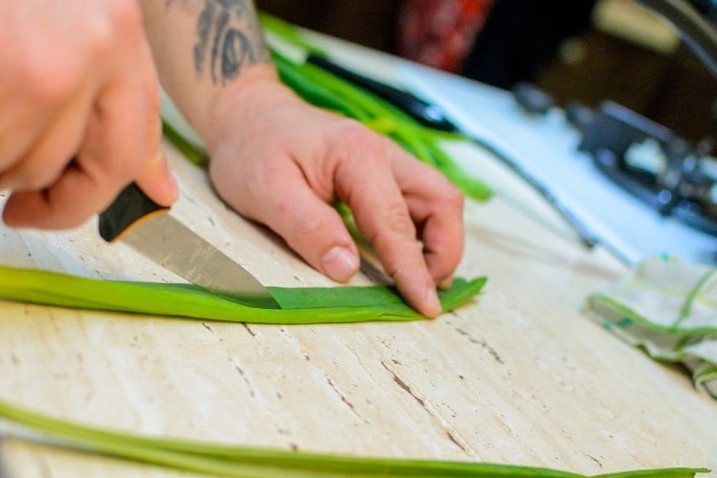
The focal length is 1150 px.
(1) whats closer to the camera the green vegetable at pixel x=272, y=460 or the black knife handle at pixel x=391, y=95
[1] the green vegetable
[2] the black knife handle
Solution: [1] the green vegetable
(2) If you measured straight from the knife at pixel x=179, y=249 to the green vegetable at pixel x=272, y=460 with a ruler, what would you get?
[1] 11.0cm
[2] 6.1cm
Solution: [1] 11.0cm
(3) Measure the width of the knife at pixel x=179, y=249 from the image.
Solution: 1.9cm
